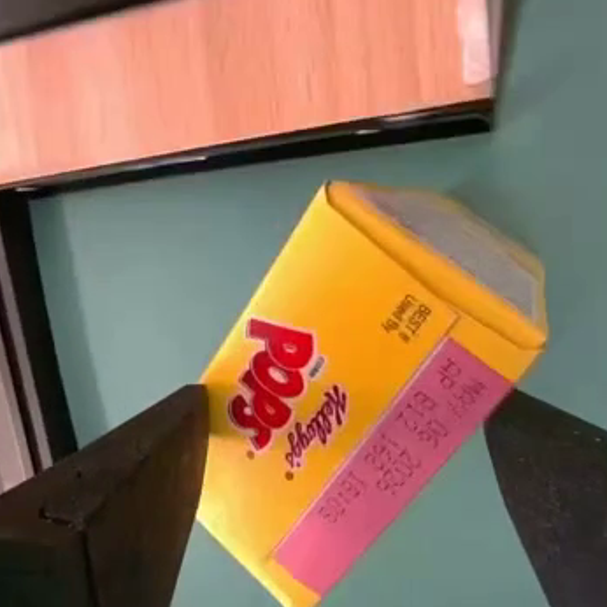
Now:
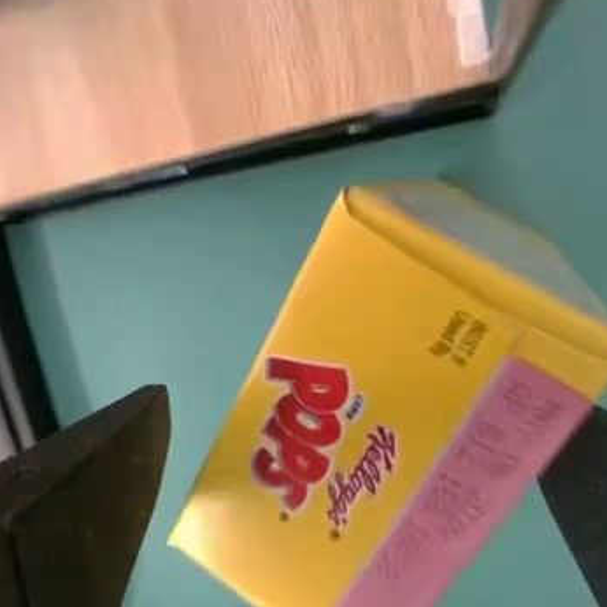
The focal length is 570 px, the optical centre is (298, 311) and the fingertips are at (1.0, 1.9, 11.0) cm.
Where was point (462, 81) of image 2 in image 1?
[463, 96]
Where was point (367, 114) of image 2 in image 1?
[375, 120]
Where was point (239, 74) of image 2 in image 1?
[262, 75]
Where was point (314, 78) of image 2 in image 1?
[330, 84]
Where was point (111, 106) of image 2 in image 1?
[141, 95]
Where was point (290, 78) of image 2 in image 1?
[308, 82]
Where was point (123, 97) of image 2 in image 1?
[154, 87]
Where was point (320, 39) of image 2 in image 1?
[338, 50]
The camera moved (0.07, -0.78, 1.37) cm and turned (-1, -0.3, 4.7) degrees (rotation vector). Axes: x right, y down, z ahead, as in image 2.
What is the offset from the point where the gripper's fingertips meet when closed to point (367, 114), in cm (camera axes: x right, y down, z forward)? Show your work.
In image 1: (375, 120)
Lens distortion: small
With the camera's turn undone = (375, 120) rotated by (1, 0.3, -4.7) degrees = (362, 103)
Shift in y = 103 - 114 = -11 px
Pixels from centre = 103 - 311 = -208 px
Depth = (focal length · move down - pixels from centre · move ahead) / shift = (570 · (-0.78) - (-208) · 1.37) / (-11) = (-444.6 - (-284.96)) / (-11) = -159.64 / (-11) = 14.5 cm
Right of the camera = (x - centre x) · depth / focal length = (367 - 298) · 14.5 / 570 = 1.8 cm
Down from the camera = (y - centre y) · depth / focal length = (114 - 311) · 14.5 / 570 = -5.0 cm
Offset = (right, down, depth) - fingertips = (1.8, -5.0, 14.5) - (1.0, 1.9, 11.0) = (0.8, -6.9, 3.5) cm
Between the fingers? no
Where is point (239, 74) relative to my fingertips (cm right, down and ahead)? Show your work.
In image 1: (262, 75)
Lens distortion: small
With the camera's turn undone = (262, 75) rotated by (1, 0.3, -4.7) degrees = (245, 67)
Shift in y = 67 - 74 = -7 px, too small to triangulate
Depth ≈ 15.8 cm
Right of the camera = (x - centre x) · depth / focal length = (239 - 298) · 15.8 / 570 = -1.6 cm
Down from the camera = (y - centre y) · depth / focal length = (74 - 311) · 15.8 / 570 = -6.6 cm
Offset = (right, down, depth) - fingertips = (-1.6, -6.6, 15.8) - (1.0, 1.9, 11.0) = (-2.6, -8.5, 4.8) cm
Between the fingers? no
